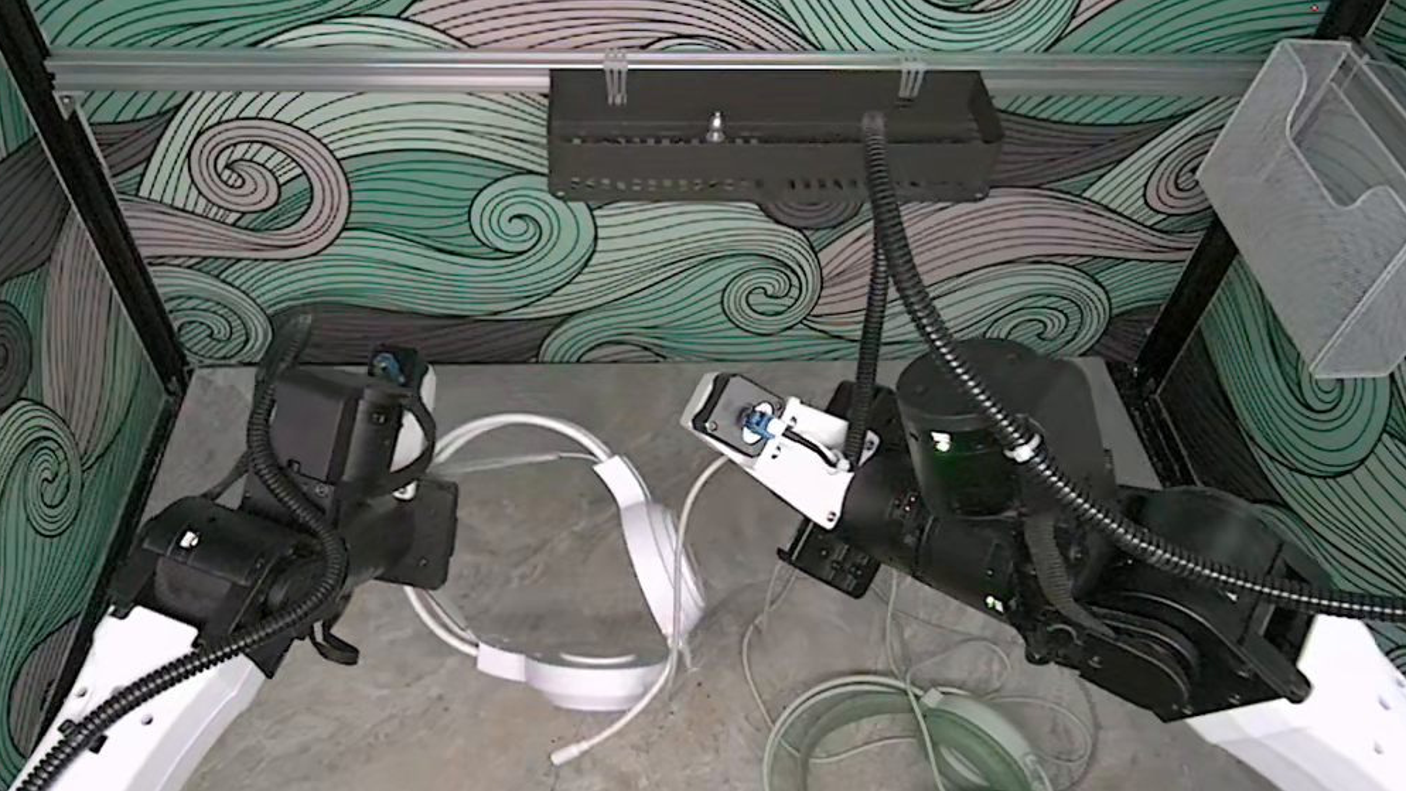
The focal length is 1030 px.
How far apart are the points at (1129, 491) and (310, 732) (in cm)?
74.9
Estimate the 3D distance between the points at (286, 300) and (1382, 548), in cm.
114.2
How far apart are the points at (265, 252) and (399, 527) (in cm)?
67.7
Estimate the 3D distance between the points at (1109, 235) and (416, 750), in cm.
93.3
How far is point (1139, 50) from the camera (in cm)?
99.0
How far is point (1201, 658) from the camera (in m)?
0.382
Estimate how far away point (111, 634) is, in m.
0.455
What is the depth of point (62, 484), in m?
1.053
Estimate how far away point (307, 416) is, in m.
0.522
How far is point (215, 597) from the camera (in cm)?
45.9
